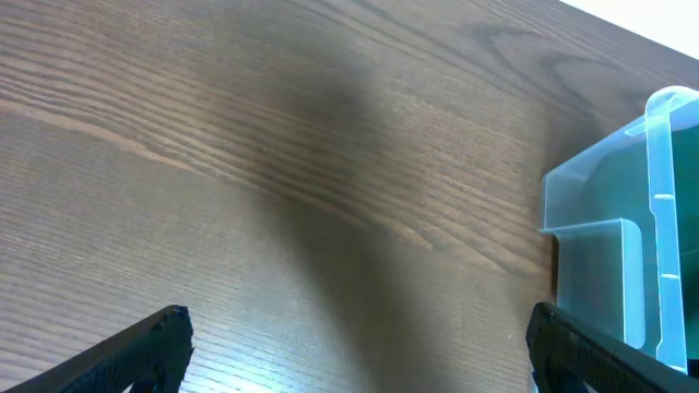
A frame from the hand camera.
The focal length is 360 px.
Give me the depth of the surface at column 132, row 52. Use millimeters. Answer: about 317 mm
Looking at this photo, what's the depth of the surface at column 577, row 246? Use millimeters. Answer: about 323 mm
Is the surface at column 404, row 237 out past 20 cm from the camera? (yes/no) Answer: yes
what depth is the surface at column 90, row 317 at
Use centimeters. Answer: about 26.1 cm
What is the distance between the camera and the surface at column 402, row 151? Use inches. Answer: about 13.6 in
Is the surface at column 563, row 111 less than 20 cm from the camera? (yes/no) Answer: no
